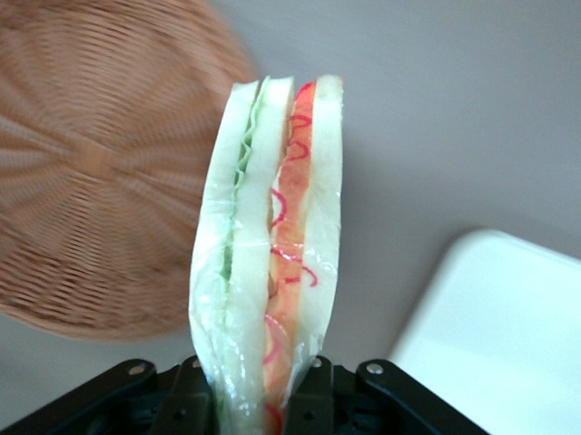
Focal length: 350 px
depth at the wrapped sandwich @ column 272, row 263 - 110 mm
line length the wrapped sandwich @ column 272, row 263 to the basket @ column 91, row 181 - 251 mm
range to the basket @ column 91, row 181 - 295 mm
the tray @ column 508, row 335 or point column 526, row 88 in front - point column 526, row 88
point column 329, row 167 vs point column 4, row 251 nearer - point column 329, row 167
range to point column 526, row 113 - 266 mm
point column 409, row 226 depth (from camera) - 299 mm
